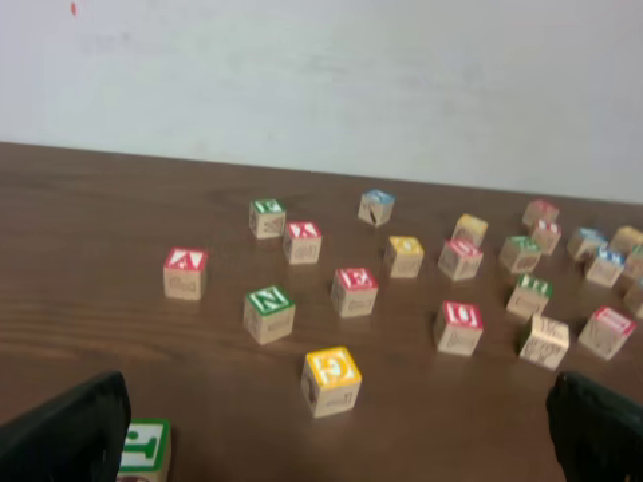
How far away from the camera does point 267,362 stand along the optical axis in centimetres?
32.3

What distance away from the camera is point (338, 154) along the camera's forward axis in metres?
0.614

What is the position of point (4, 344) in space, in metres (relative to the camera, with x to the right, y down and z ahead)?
(-0.218, 0.071, 0.303)

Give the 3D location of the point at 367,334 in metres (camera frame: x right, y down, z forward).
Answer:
(0.039, 0.078, 0.364)

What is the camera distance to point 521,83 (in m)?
0.586

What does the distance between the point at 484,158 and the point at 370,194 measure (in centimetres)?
23.6

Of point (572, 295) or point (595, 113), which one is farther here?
point (595, 113)

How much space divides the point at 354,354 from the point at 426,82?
0.393m

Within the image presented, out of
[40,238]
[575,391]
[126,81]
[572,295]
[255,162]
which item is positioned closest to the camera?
[575,391]

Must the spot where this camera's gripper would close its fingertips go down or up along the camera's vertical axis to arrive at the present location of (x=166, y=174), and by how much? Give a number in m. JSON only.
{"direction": "up", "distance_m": 0.117}

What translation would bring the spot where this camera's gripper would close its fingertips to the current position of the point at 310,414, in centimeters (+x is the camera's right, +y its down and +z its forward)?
(-1.0, 8.2, 19.6)

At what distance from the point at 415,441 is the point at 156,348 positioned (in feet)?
0.635

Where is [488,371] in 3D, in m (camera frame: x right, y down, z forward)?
(0.134, 0.105, 0.345)

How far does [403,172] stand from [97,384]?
23.28 inches

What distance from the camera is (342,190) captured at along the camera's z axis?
1.933 ft

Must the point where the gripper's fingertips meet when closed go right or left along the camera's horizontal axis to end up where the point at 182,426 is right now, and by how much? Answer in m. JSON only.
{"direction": "left", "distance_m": 0.088}

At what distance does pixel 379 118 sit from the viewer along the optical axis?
592 mm

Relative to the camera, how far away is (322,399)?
11.01 inches

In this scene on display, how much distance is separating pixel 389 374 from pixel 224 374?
12.2 cm

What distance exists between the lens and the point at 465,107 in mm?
595

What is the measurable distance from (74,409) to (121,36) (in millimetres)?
540

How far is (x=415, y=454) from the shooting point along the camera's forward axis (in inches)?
10.88

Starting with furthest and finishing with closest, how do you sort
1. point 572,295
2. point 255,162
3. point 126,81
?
point 255,162 > point 126,81 > point 572,295

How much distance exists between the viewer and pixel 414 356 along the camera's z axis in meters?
0.349

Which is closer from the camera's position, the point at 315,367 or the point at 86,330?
the point at 315,367

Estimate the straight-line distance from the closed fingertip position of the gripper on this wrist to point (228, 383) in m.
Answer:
0.228
